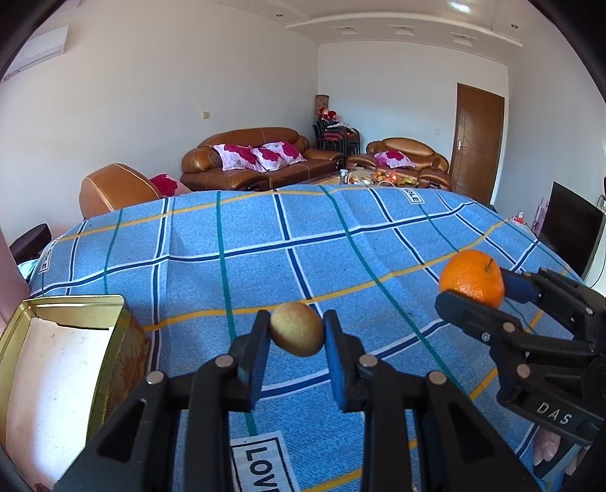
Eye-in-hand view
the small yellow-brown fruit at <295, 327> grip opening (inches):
1
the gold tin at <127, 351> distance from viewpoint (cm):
13
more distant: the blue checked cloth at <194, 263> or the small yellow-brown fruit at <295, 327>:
blue checked cloth
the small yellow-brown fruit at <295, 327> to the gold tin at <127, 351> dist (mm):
133
